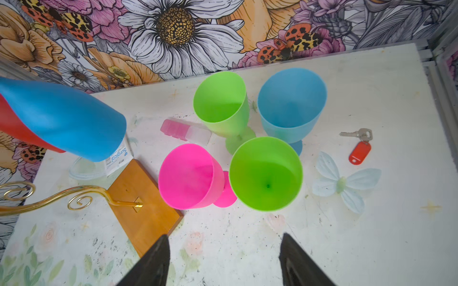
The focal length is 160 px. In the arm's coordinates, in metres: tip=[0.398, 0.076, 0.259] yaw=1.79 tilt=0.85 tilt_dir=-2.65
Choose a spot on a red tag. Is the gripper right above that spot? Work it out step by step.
Red tag: pixel (361, 150)
Spot straight below the gripper: (262, 220)
Gap right in the picture ≈ 0.194 m
Gap up in the picture ≈ 0.121 m
Picture right, in the arm's axes = (cos(yaw), sin(yaw)) = (cos(1.79), sin(1.79)) = (-0.217, 0.976)
Picture up, in the arm's axes = (-sin(yaw), cos(yaw)) = (-0.976, -0.217)
Move = gap right · picture right + gap up · picture up = 0.194 · (-0.217, 0.976) + 0.121 · (-0.976, -0.217) = (-0.160, 0.163) m
Target = tip + move = (0.398, 0.076) + (-0.160, 0.163) = (0.238, 0.239) m
Distance to move = √((-0.160)² + 0.163²) = 0.228 m
Lined up (within 0.02 m)? 0.228 ≥ 0.02, so no
